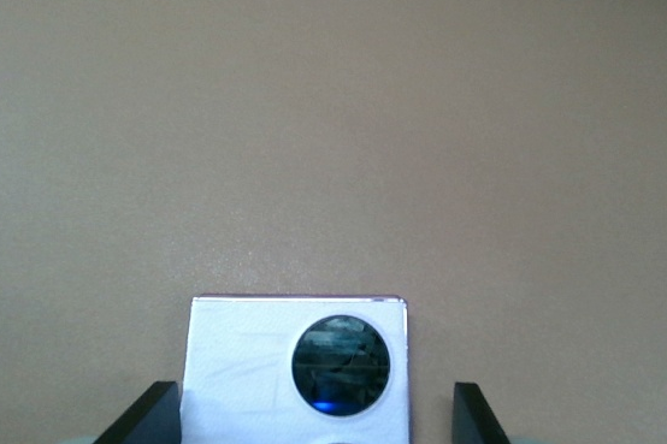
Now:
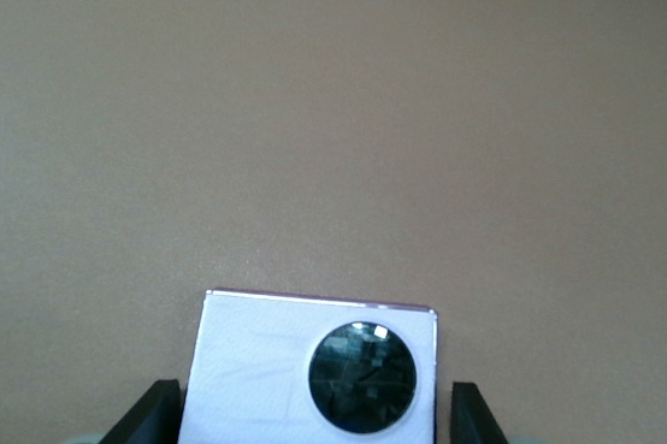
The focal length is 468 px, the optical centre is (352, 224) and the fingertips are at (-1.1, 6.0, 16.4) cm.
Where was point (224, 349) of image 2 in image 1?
[213, 350]
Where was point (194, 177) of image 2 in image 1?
[188, 184]
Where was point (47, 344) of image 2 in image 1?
[57, 345]
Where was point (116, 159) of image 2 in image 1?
[113, 168]
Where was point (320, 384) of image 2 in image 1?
[303, 375]
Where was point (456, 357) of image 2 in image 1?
[435, 349]
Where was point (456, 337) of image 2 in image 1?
[435, 330]
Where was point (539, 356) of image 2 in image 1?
[512, 347]
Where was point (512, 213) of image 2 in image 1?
[488, 213]
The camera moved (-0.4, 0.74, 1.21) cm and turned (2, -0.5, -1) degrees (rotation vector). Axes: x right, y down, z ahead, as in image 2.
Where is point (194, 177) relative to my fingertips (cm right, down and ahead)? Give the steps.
Same point in image 1: (188, 184)
Lens distortion: small
With the camera's turn undone = (188, 184) rotated by (-2, 0.5, 1) degrees = (194, 198)
Disparity in y = 198 − 177 = 21 px
Pixels from centre = 198 − 224 = -26 px
Depth = (focal length × move down − pixels from centre × move ahead) / disparity = (468 × 0.74 − (-26) × 1.21) / 21 = (346.32 − (-31.46)) / 21 = 377.78 / 21 = 18.0 cm
Right of the camera = (x − centre x) × depth / focal length = (194 − 352) × 18.0 / 468 = -6.1 cm
Down from the camera = (y − centre y) × depth / focal length = (177 − 224) × 18.0 / 468 = -1.8 cm
Offset = (right, down, depth) − fingertips = (-6.1, -1.8, 18.0) − (-1.1, 6.0, 16.4) = (-5.0, -7.8, 1.6) cm
Between the fingers? no
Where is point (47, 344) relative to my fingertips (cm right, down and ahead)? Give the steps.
Same point in image 1: (57, 345)
Lens distortion: small, but the point shifts too little to triangulate reliably
Estimated depth ≈ 15.9 cm
Right of the camera = (x − centre x) × depth / focal length = (47 − 352) × 15.9 / 468 = -10.4 cm
Down from the camera = (y − centre y) × depth / focal length = (344 − 224) × 15.9 / 468 = 4.1 cm
Offset = (right, down, depth) − fingertips = (-10.4, 4.1, 15.9) − (-1.1, 6.0, 16.4) = (-9.3, -1.9, -0.5) cm
Between the fingers? no
